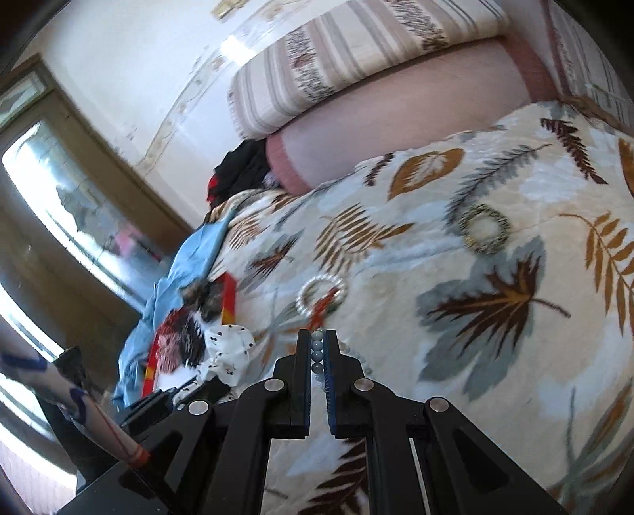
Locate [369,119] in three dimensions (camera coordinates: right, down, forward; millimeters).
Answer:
(124, -338, 447)

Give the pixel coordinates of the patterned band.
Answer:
(484, 229)

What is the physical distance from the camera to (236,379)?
0.174 m

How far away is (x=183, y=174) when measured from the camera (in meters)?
1.106

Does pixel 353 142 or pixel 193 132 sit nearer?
pixel 353 142

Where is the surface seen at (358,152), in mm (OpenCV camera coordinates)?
(107, -282, 511)

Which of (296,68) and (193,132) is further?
(193,132)

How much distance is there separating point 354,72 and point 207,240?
65.5 cm

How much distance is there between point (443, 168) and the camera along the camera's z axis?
0.319 meters

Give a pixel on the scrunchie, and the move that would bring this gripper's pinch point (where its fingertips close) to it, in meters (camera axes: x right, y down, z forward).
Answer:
[228, 352], offset (-0.068, 0.026, 0.049)

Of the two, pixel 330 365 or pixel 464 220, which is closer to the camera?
pixel 330 365

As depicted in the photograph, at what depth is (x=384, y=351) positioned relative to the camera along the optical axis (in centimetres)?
21.0

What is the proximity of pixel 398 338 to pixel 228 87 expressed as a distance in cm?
98.7

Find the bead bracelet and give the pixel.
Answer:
(317,350)

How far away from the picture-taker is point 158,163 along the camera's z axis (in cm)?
107.5

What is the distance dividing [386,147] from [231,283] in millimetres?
442

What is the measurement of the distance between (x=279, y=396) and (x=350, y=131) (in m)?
0.556

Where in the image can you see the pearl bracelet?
(321, 295)

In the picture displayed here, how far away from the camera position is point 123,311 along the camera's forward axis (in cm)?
93.0

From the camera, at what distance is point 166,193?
1183 mm

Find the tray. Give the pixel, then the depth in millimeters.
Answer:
(228,300), 409 millimeters

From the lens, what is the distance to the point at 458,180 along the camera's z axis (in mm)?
281
